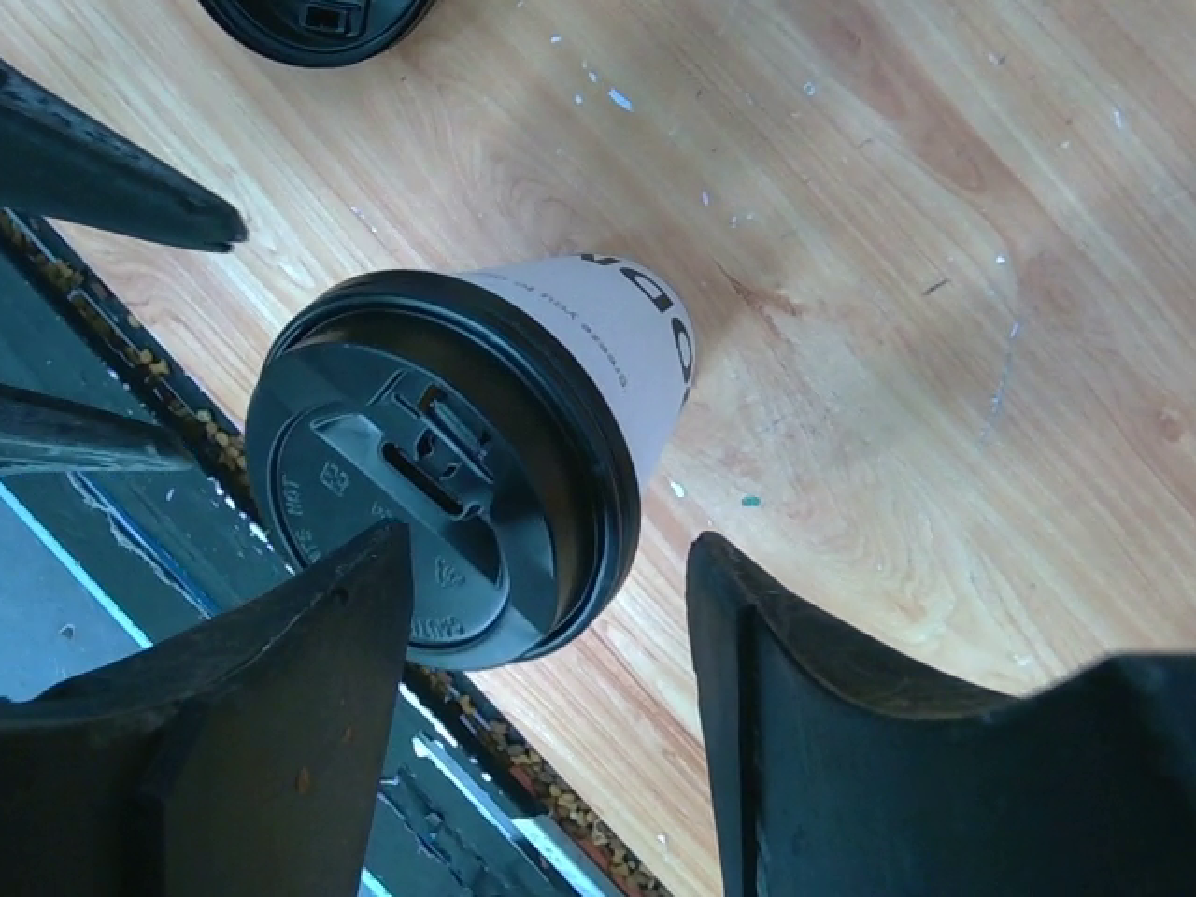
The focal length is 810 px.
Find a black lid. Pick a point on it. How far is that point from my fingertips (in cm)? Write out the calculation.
Where the fingertips would meet: at (546, 541), depth ≈ 14.9 cm
Black lid: at (430, 434), depth ≈ 14.8 cm
Ahead = object depth - fingertip depth = 14.8 - 14.9 = -0.1 cm
Right of the fingertips ≈ -2.1 cm
Down from the fingertips ≈ -2.0 cm
Straight-line distance = √(ahead² + right² + down²) = √((-0.1)² + (-2.1)² + (-2.0)²) = 2.9 cm
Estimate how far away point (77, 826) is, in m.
0.056
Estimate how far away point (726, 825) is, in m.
0.106
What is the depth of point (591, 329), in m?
0.171
